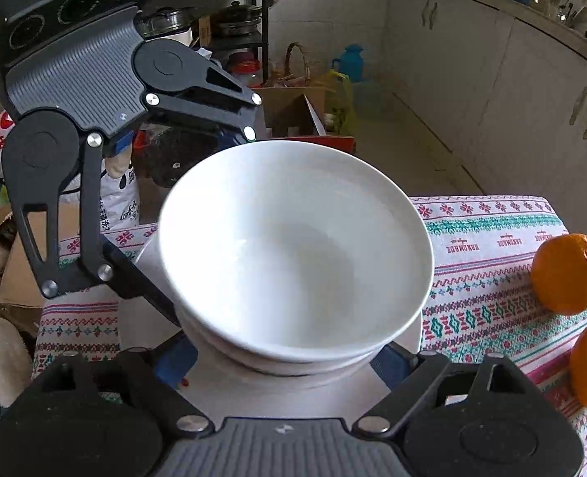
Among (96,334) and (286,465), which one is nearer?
(286,465)

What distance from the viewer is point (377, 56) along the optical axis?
144.0 centimetres

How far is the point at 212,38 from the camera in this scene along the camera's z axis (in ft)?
3.755

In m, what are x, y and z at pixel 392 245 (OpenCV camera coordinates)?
(0.042, 0.003, 0.126)

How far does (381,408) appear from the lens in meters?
0.060

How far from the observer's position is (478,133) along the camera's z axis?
3.205ft

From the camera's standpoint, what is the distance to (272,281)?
0.462 ft

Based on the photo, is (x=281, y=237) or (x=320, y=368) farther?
(x=281, y=237)

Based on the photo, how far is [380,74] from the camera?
1.518 meters

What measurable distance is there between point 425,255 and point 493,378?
53 millimetres

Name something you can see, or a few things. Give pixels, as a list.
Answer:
- plate [295, 393]

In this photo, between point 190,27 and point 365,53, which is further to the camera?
point 365,53

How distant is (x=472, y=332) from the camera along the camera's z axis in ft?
0.681

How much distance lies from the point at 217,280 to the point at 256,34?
1.392 m

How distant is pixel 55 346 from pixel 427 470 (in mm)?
258

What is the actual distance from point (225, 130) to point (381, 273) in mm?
116

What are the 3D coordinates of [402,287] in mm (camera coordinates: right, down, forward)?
(42, 18, 112)

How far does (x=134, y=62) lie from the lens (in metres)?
0.131
